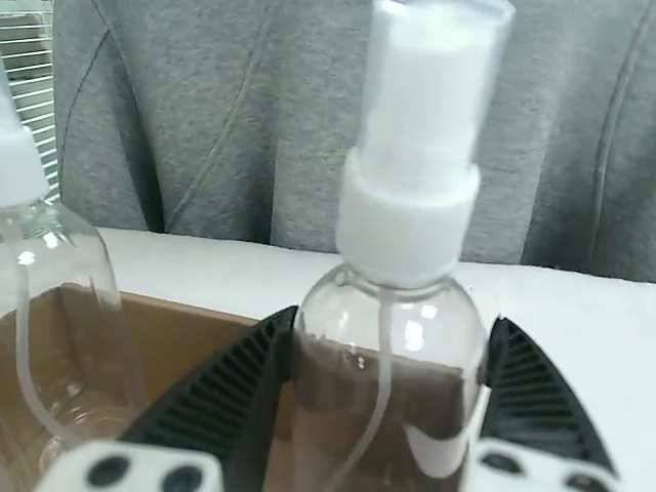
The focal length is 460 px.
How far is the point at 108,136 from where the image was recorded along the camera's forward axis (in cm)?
35.7

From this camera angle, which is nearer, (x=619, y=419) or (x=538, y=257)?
(x=619, y=419)

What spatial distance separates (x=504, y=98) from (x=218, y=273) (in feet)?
0.705

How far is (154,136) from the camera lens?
1.128ft

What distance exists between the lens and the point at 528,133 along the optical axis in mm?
287

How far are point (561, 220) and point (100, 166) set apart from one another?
359 millimetres

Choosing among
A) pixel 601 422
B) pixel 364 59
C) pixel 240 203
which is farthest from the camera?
pixel 240 203

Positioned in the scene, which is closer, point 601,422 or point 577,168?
point 601,422

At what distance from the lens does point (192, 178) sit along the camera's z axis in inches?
13.90

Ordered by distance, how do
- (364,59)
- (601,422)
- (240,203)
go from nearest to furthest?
(601,422) < (364,59) < (240,203)

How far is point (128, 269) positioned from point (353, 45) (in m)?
0.211

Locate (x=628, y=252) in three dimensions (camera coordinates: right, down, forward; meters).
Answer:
(0.208, 0.005, 0.330)

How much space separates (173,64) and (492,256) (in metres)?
0.251

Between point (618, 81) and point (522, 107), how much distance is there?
0.230ft

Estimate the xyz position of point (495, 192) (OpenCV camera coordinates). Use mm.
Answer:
(103, -35, 299)

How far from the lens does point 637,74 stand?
0.287 meters

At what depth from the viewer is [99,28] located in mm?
313

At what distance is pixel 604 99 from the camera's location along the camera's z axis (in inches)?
11.74

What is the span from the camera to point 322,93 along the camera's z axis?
0.904ft

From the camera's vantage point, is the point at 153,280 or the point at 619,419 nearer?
the point at 619,419

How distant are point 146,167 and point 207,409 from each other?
328 mm

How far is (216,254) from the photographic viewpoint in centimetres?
34.3

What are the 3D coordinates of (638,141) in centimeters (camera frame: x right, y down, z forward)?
(20.2, -7.0, 31.0)
